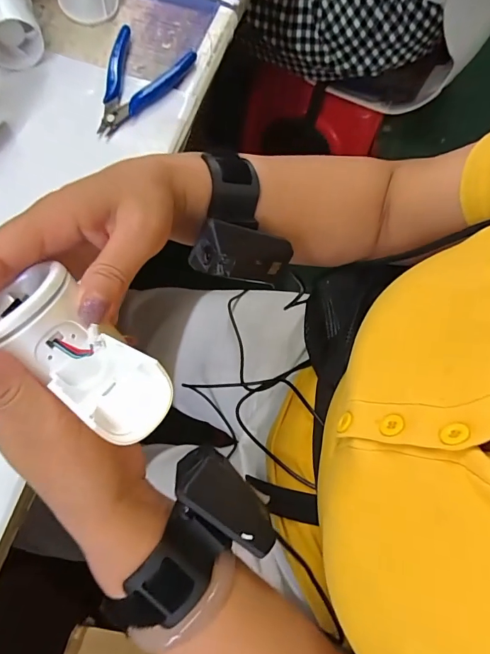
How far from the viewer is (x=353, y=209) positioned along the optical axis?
1.086 feet

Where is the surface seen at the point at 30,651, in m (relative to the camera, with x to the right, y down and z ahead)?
(-0.344, 0.520, 0.622)

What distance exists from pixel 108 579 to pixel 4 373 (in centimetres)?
12.2

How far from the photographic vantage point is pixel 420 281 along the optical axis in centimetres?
24.4

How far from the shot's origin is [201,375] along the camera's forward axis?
0.486 metres

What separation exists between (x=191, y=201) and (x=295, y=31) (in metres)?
0.579

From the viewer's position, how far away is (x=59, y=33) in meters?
0.419

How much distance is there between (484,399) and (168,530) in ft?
0.569

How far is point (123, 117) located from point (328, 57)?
0.464 meters

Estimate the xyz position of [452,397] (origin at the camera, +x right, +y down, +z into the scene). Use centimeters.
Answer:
(10.1, 3.6, 20.5)

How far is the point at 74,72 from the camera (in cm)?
40.4

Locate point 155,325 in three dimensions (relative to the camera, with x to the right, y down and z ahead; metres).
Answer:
(-0.121, 0.001, 0.548)

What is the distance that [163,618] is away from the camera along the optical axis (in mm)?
204

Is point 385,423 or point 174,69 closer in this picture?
point 385,423

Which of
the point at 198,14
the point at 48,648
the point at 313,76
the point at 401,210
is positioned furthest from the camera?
the point at 313,76

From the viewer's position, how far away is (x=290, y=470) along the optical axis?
1.172ft

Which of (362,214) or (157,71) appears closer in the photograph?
(362,214)

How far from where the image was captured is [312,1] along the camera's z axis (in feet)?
2.133

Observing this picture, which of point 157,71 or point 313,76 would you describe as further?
point 313,76

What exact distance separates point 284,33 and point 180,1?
0.994ft

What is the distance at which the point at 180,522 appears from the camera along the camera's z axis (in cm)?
22.5

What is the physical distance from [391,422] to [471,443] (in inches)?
1.58

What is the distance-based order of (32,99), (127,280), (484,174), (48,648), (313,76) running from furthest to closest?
(313,76) → (48,648) → (32,99) → (484,174) → (127,280)
